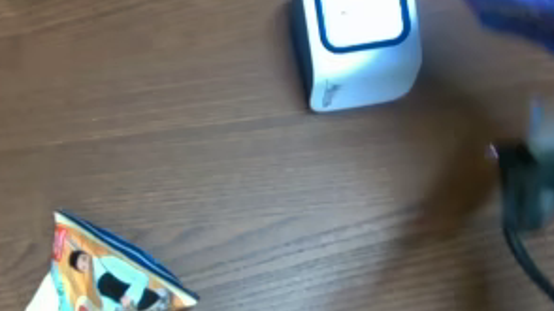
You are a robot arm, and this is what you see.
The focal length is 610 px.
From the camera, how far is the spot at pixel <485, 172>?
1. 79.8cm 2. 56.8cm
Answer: 2. 56.8cm
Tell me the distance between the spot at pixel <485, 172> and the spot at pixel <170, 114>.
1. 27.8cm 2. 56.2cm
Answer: 1. 27.8cm
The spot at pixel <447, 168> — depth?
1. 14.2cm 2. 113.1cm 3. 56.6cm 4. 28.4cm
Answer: 3. 56.6cm
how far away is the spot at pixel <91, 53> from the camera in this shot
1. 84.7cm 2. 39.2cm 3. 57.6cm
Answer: 3. 57.6cm
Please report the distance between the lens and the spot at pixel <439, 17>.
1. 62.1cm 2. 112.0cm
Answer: 1. 62.1cm
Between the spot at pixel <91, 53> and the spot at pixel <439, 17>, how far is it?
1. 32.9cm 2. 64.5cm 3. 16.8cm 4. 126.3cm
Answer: 1. 32.9cm
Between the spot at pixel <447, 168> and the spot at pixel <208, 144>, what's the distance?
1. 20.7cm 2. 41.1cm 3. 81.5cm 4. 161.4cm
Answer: 1. 20.7cm
